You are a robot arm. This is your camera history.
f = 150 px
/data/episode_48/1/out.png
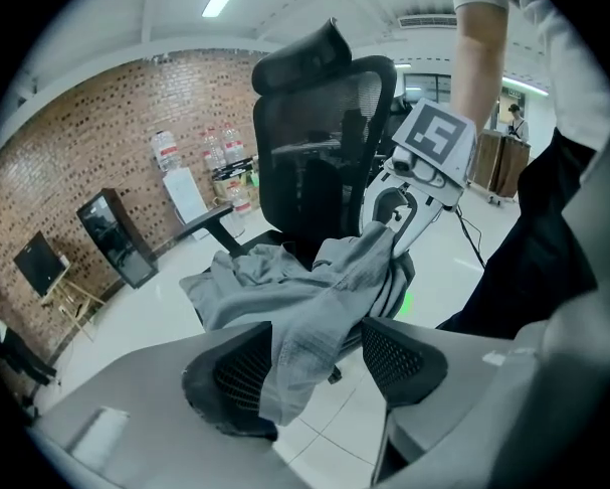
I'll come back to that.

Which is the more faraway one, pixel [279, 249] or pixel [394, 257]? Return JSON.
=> {"estimate": "pixel [279, 249]"}
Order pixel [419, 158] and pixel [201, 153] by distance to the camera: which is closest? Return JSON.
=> {"estimate": "pixel [419, 158]"}
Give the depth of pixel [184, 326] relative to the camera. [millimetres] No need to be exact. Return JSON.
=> {"estimate_mm": 865}
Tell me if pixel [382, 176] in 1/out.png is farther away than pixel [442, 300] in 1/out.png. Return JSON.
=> {"estimate": false}
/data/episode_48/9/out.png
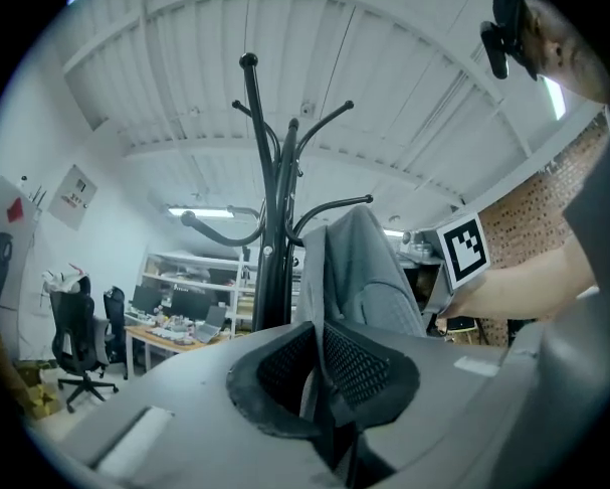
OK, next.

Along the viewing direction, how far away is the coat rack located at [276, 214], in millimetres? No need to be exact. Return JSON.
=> {"estimate_mm": 208}
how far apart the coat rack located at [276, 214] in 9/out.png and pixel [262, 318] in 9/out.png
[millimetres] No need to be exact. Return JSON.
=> {"estimate_mm": 135}
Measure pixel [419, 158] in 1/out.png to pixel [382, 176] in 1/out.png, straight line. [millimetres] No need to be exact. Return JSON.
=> {"estimate_mm": 58}
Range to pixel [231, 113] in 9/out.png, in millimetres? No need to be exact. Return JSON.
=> {"estimate_mm": 1151}
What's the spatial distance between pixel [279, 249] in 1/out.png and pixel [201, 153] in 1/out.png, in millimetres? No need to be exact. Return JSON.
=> {"estimate_mm": 2052}
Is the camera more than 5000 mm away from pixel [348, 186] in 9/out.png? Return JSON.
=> {"estimate": false}
